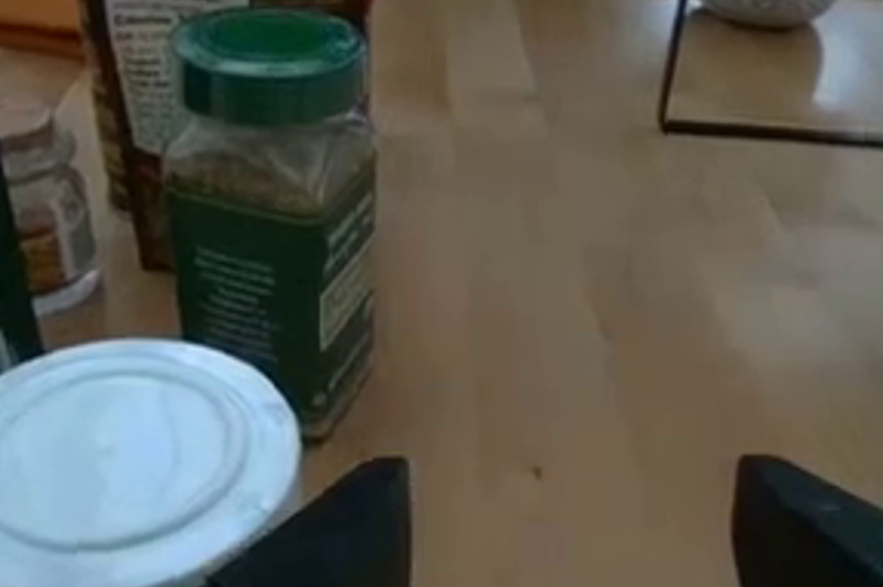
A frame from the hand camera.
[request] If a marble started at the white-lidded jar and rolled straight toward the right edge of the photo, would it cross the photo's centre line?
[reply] Yes.
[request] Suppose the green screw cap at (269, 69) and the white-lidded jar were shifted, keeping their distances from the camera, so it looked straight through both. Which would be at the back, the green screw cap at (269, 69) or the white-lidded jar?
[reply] The green screw cap.
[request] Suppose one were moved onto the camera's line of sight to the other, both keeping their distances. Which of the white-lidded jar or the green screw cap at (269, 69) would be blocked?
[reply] The green screw cap.
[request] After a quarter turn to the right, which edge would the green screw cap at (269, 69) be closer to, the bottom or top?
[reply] Top.
